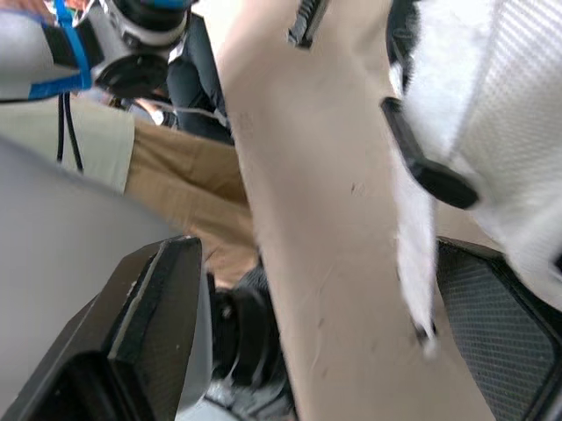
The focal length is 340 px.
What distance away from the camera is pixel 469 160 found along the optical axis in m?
0.064

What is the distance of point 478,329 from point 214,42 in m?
0.375

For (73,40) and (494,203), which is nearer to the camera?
(494,203)

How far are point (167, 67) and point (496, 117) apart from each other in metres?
0.283

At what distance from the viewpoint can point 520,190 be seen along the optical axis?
0.194 feet

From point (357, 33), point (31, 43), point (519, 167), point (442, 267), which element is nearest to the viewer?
point (519, 167)

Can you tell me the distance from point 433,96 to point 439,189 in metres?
0.019

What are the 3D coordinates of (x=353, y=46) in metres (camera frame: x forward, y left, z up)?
(0.182, -0.038, 0.089)

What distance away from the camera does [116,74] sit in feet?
0.891

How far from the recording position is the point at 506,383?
0.067 metres

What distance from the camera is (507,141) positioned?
6.0 centimetres

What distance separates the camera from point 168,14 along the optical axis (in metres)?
0.241

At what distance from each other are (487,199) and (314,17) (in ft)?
0.459

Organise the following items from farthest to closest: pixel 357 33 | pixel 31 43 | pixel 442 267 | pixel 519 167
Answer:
pixel 31 43, pixel 357 33, pixel 442 267, pixel 519 167

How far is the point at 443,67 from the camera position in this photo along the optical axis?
6.6cm

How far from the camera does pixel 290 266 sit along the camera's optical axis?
0.174 meters

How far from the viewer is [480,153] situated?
2.46 inches

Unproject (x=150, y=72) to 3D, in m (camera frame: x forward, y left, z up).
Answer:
(0.279, 0.108, 0.115)

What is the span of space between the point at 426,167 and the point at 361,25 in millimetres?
145

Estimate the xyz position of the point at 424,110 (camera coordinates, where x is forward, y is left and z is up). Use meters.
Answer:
(0.071, -0.030, 0.022)

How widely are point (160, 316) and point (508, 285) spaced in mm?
68

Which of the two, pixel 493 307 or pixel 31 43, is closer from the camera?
pixel 493 307
